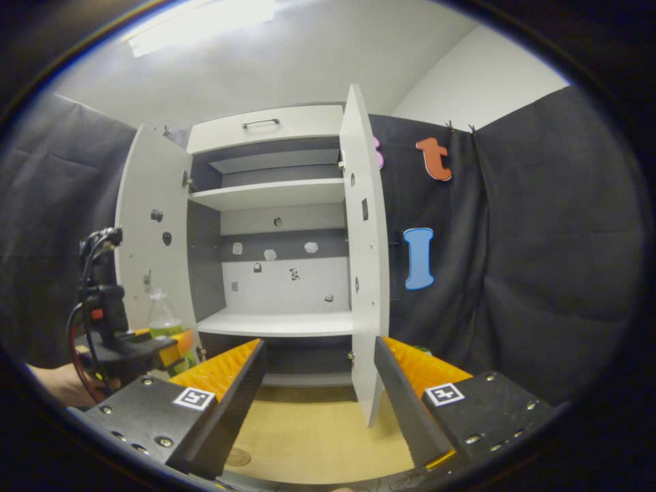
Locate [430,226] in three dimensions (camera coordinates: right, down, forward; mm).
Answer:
(490, -107, 964)

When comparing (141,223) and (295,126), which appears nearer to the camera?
(141,223)

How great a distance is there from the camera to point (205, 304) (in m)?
0.629

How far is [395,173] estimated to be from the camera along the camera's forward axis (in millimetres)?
944

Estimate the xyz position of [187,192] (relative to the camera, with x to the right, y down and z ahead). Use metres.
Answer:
(-0.409, -0.183, 0.529)

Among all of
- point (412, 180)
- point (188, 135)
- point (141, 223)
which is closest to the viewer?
point (141, 223)

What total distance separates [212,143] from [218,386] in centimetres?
71.0

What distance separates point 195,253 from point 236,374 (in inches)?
24.61

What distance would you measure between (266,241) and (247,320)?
34.0 cm

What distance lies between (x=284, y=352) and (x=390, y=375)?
0.843 meters

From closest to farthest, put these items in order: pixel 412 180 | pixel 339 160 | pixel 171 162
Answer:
pixel 171 162 → pixel 339 160 → pixel 412 180

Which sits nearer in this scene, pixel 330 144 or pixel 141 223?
pixel 141 223

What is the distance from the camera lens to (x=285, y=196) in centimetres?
66.9

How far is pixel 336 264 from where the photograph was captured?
2.672ft

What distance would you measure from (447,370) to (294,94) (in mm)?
2615

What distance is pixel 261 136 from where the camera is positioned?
0.556 metres

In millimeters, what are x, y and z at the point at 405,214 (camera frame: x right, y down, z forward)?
(356, -162, 950)

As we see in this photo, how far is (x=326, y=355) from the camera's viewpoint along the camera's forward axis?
77.6 centimetres

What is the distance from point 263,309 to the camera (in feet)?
2.552

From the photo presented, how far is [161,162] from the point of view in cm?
38.8

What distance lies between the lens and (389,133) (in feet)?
3.119

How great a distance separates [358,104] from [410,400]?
434 mm

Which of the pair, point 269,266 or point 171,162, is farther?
point 269,266
